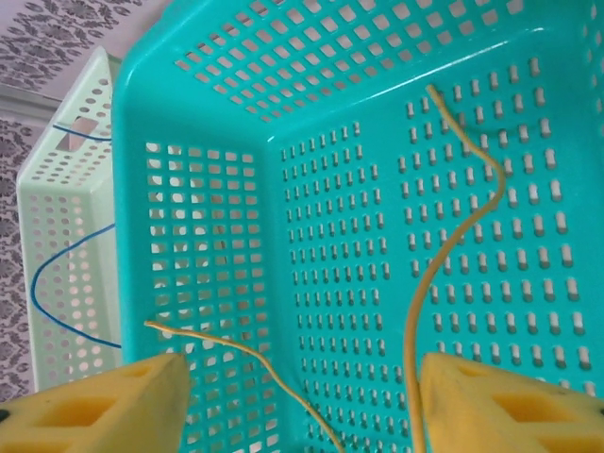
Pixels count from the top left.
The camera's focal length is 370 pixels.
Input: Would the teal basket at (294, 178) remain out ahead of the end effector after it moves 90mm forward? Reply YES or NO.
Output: YES
